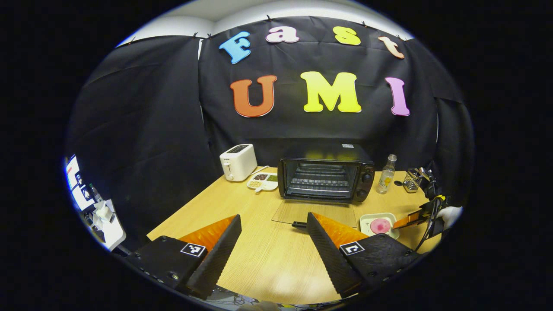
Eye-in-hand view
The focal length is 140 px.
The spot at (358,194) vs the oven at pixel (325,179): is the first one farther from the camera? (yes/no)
No
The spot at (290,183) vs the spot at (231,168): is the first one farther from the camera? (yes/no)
No
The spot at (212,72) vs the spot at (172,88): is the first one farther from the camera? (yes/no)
Yes
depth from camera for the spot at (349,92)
60.9 centimeters, roughly.
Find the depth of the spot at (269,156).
About 84.6 centimeters from the camera.
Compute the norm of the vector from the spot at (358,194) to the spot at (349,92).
My estimate is 61.5 centimeters.
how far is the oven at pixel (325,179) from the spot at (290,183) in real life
Estimated: 14.5 centimeters.
